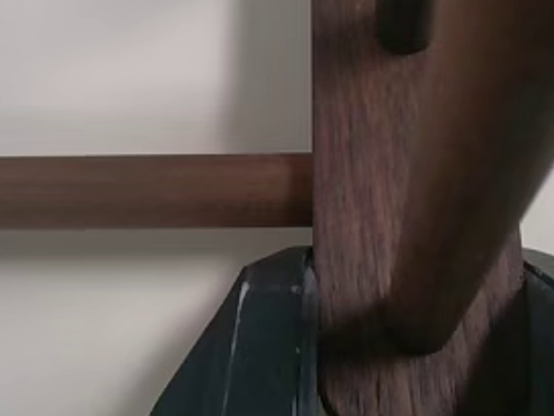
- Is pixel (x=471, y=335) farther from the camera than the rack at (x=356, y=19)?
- No.
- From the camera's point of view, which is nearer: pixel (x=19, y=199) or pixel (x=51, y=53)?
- Pixel (x=19, y=199).
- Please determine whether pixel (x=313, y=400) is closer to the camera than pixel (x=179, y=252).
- Yes.
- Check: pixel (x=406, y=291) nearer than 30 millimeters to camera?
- No.
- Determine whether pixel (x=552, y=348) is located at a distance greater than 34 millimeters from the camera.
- Yes.
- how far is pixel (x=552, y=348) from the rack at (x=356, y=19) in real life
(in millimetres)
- 53 millimeters.
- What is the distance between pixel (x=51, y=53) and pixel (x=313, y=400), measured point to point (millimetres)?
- 84 millimeters.
